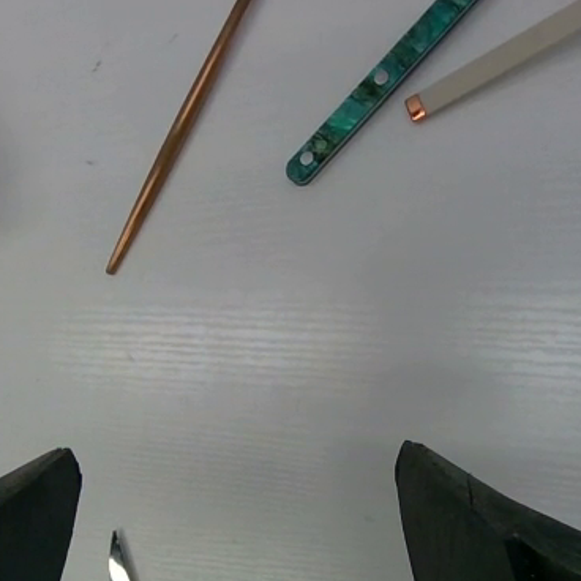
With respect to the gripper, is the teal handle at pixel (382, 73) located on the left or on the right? Right
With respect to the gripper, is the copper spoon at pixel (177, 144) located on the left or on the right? Left
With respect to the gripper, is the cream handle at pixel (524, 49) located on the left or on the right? Right
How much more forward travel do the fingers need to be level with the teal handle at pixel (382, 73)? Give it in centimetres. 18.8 centimetres
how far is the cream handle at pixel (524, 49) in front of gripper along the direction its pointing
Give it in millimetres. 178 millimetres
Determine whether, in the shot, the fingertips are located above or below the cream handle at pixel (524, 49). Below
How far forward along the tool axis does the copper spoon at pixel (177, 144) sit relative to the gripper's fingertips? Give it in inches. 7.9 inches
